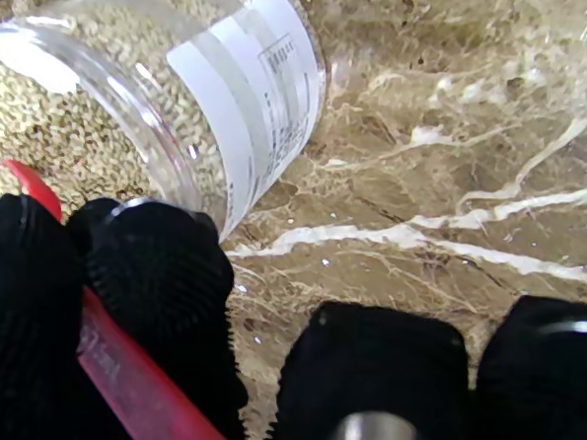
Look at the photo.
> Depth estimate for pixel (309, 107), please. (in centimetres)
17.3
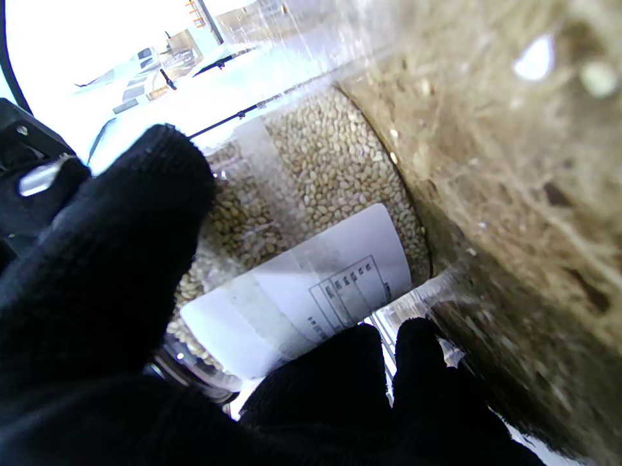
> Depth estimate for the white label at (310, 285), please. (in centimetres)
9.6
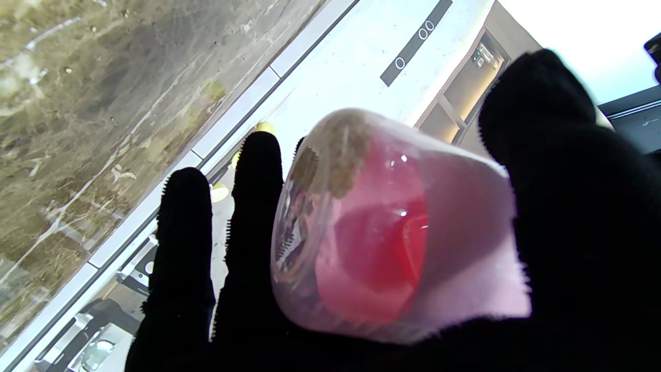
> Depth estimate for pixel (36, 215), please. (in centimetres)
20.6
